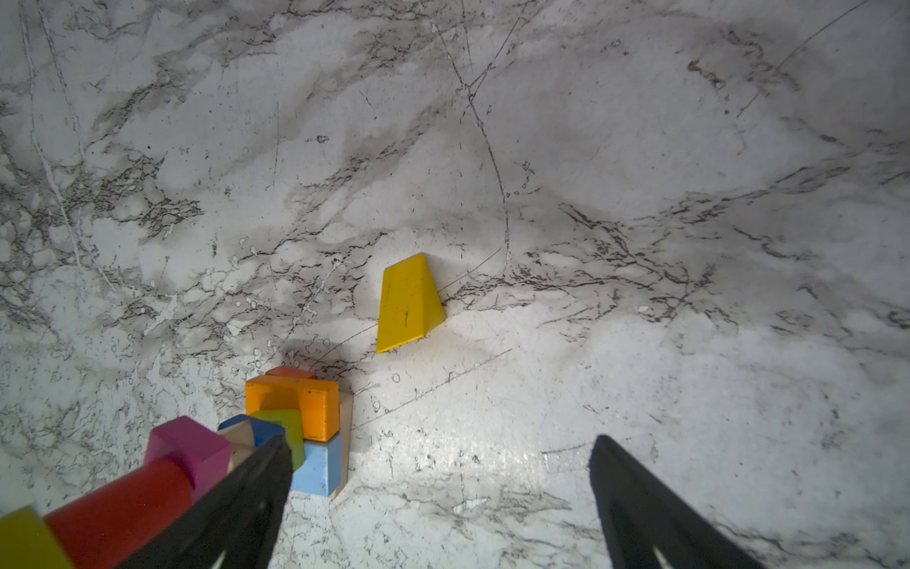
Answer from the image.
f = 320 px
To move the magenta block at pixel column 181, row 441 toward the frame edge it is already nearest, should the wrist yaw right or left?
(A) right
(B) left
(A) right

Does nudging the magenta block at pixel column 181, row 441 on its left side, as the camera sees it, move it closer or farther, relative to the yellow wedge block at pixel column 412, row 313?
(A) closer
(B) farther
(A) closer

After turning the picture upside down, would the magenta block at pixel column 181, row 441 end up nearer the top edge than the yellow wedge block at pixel column 412, row 313?
(A) no
(B) yes
(B) yes

If you're looking at the yellow wedge block at pixel column 412, row 313 in the image and want to look at the orange brick at pixel column 273, row 392 next, which way do you shift your gaze, left or right?
(A) left
(B) right
(A) left

